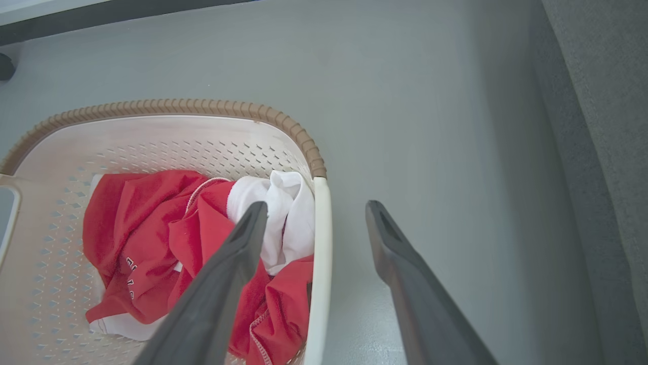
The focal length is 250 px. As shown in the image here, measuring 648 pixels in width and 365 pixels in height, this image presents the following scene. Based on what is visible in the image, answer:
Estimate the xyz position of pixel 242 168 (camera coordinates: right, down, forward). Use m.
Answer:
(-0.082, -0.035, 0.251)

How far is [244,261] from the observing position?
0.085 meters

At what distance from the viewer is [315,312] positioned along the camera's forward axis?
117 millimetres

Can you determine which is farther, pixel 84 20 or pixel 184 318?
pixel 84 20

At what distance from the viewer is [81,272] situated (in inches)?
10.21

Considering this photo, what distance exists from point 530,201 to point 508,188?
0.073 ft

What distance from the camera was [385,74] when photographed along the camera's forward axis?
12.01 inches

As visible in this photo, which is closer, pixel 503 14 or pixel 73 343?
pixel 73 343

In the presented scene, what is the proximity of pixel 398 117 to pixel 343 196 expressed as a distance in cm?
11.3

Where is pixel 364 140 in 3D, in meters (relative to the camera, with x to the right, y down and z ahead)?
(0.048, -0.073, 0.292)

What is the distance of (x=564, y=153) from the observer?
23.7 cm

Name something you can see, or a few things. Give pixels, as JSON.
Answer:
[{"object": "grey panel", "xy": [607, 127]}]

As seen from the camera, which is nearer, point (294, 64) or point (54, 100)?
point (294, 64)

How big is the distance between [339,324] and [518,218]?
0.205m

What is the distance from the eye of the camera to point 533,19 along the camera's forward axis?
28.1cm

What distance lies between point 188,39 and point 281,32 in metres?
0.162

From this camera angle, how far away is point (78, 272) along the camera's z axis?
0.256 m

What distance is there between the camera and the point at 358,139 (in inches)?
11.55
